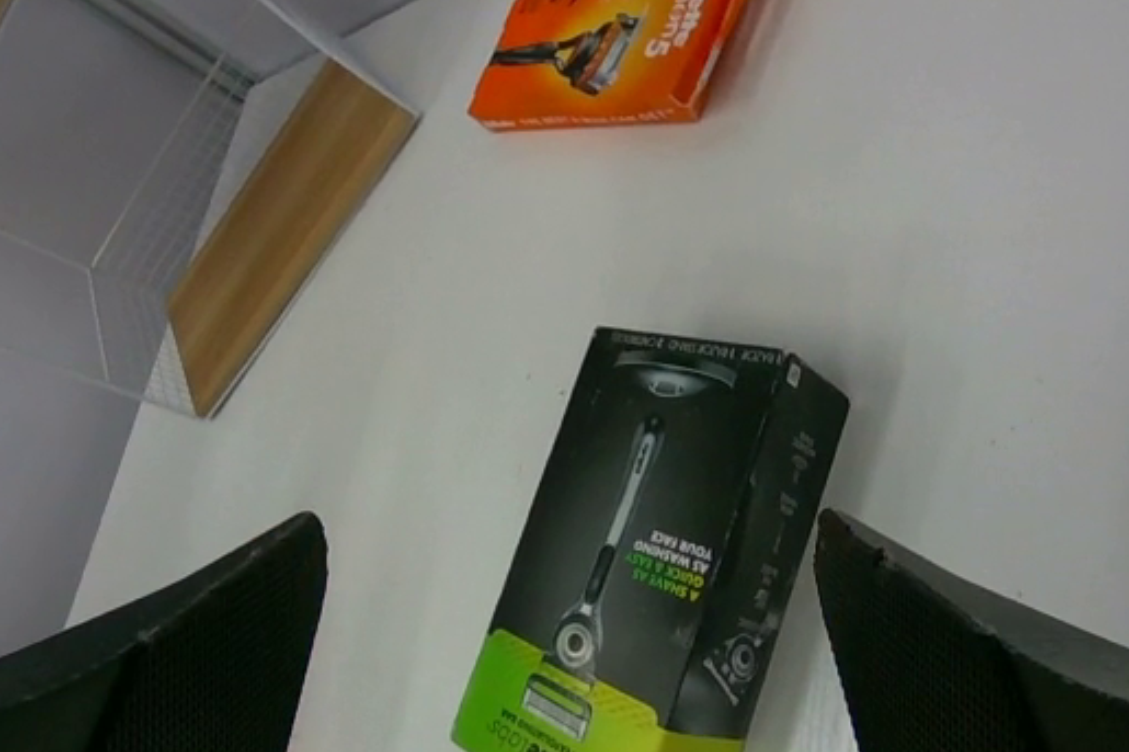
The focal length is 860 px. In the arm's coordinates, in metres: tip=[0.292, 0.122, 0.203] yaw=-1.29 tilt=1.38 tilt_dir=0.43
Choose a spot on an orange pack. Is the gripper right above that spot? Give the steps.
Orange pack: at (612, 42)
Going straight down, the gripper lands at: (939, 678)
Offset right in the image ≈ -0.100 m
Offset up in the image ≈ 0.353 m
Image right, in the arm's axes = (cos(yaw), sin(yaw)) = (cos(-1.29), sin(-1.29)) = (0.277, -0.961)
Image up, in the arm's axes = (-sin(yaw), cos(yaw)) = (0.961, 0.277)
Move = offset right × image right + offset up × image up = -0.100 × (0.277, -0.961) + 0.353 × (0.961, 0.277) = (0.312, 0.194) m
Target = tip + move = (0.292, 0.122) + (0.312, 0.194) = (0.604, 0.316) m
Length of the move = √(0.312² + 0.194²) = 0.367 m
Lined up (within 0.02 m)? 0.367 ≥ 0.02, so no
